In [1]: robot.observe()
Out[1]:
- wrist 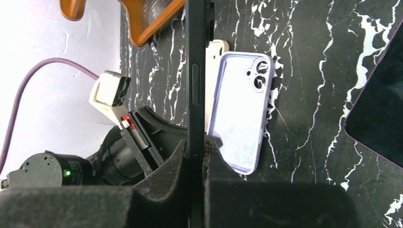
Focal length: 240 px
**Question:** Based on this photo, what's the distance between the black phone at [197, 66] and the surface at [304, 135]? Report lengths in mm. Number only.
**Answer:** 194

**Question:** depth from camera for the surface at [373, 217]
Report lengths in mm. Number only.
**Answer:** 200

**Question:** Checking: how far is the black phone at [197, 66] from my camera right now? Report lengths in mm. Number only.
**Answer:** 98

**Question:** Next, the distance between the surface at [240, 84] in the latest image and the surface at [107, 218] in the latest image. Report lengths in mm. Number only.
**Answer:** 300

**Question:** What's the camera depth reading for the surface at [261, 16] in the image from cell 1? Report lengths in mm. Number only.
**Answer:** 290

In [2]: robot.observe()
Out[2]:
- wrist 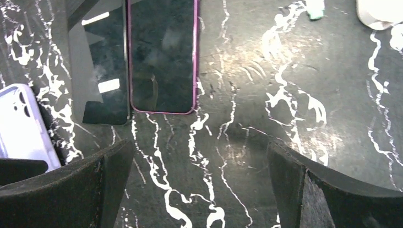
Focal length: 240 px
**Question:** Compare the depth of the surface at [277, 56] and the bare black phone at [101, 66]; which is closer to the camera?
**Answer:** surface at [277, 56]

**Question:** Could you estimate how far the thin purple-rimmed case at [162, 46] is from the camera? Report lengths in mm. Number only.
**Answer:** 240

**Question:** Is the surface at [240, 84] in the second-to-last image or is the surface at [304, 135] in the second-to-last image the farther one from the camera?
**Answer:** surface at [240, 84] in the second-to-last image

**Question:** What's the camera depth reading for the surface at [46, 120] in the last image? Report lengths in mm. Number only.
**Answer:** 293

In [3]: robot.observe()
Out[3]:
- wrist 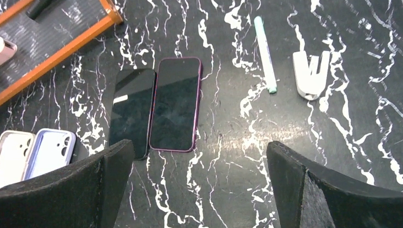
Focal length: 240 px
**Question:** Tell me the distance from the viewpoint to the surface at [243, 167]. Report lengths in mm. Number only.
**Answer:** 325

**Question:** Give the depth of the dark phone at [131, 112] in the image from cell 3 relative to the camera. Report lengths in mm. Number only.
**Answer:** 383

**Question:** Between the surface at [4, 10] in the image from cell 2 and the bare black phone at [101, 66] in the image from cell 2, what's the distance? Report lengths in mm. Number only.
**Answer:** 144

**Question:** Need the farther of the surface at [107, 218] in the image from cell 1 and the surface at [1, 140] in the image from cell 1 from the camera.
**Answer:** surface at [1, 140] in the image from cell 1

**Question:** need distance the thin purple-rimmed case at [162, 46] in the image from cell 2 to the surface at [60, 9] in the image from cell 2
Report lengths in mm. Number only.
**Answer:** 133

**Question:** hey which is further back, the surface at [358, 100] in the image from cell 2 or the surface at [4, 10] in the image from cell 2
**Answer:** surface at [4, 10] in the image from cell 2

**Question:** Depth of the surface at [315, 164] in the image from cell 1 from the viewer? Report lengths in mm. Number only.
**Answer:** 243

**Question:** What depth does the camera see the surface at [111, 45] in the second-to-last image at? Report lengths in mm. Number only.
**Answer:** 255

